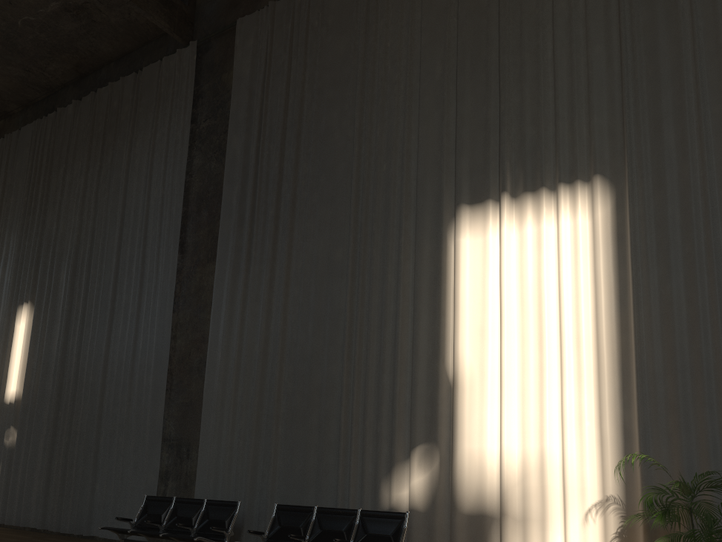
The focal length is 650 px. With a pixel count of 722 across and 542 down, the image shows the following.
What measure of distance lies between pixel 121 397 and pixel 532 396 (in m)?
7.00

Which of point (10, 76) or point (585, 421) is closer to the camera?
point (585, 421)

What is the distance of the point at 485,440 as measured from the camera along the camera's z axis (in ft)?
22.9

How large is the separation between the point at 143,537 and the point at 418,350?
540 cm

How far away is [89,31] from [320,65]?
5.67m

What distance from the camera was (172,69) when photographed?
40.7ft

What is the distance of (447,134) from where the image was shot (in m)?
8.49

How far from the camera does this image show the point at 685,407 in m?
6.01

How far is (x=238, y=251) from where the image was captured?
10143 millimetres

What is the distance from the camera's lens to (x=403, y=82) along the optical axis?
30.2 feet

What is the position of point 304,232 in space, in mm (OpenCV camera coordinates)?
(-802, -532, 9435)

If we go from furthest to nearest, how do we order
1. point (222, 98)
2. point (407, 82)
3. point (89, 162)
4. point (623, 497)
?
point (89, 162) > point (222, 98) > point (407, 82) > point (623, 497)

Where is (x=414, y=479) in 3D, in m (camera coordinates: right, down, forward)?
(0.62, 2.39, 7.28)

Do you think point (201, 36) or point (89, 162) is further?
point (89, 162)

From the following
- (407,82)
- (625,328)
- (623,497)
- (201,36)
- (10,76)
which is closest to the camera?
(623,497)

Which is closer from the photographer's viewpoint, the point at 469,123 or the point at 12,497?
the point at 469,123

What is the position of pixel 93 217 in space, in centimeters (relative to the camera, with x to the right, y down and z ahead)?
(-507, -99, 1260)

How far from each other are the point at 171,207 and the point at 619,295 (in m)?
7.58

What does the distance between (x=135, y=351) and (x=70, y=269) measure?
2744 millimetres

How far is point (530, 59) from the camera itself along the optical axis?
813 cm

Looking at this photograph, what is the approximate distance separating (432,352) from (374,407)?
1.02 m

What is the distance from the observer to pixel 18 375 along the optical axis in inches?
497

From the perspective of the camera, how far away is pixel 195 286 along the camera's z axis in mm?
10685
